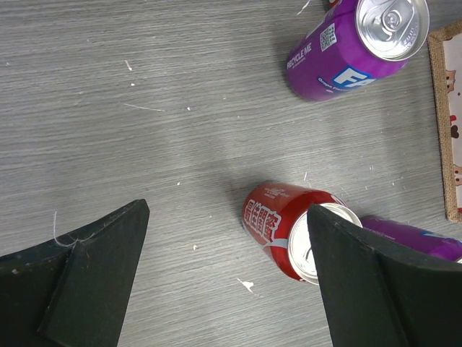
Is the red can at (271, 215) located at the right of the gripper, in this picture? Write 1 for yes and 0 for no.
1
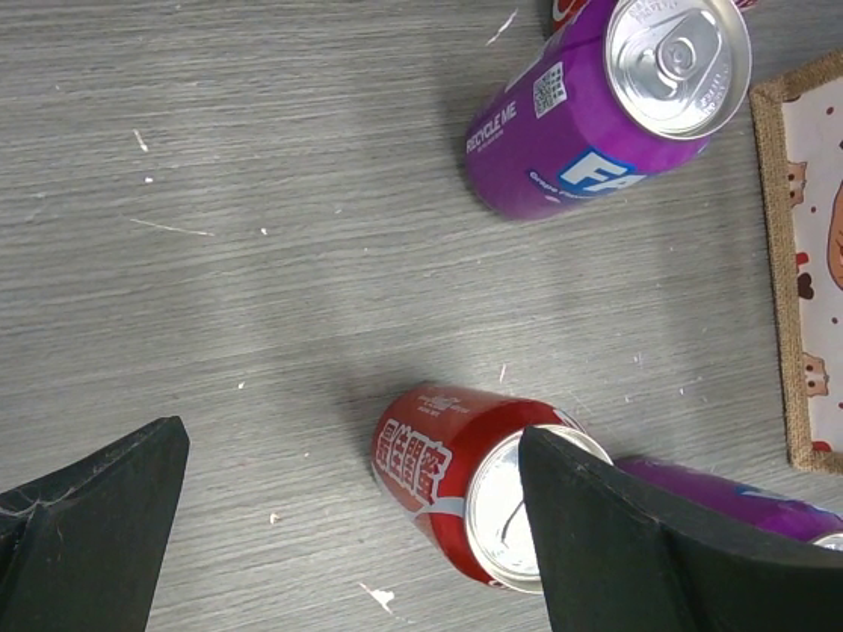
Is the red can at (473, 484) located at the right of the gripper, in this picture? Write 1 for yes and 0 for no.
1
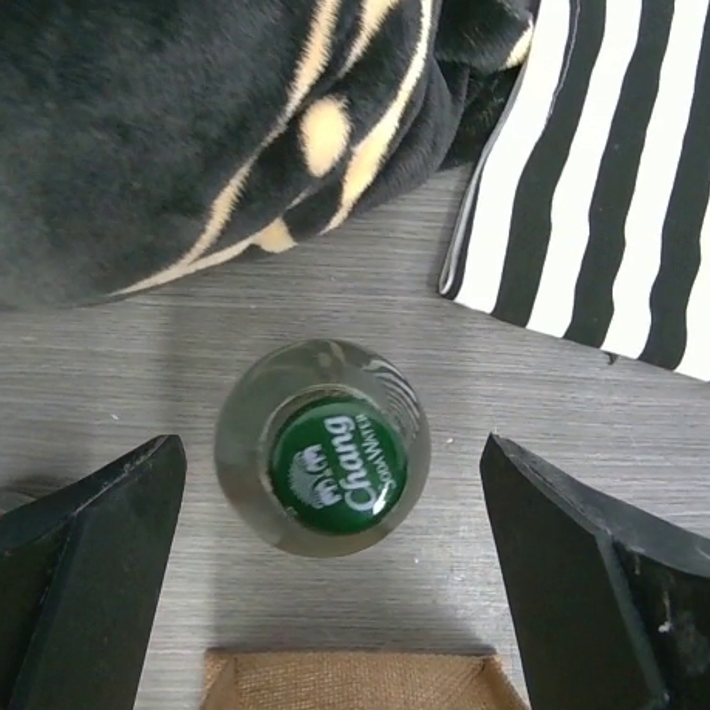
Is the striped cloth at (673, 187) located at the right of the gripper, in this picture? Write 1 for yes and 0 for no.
1
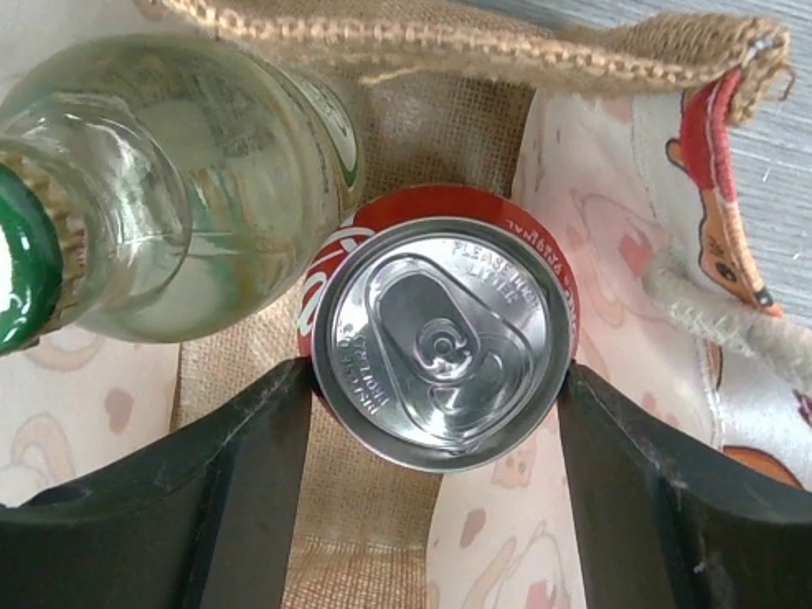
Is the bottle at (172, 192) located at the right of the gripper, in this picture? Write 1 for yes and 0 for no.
0
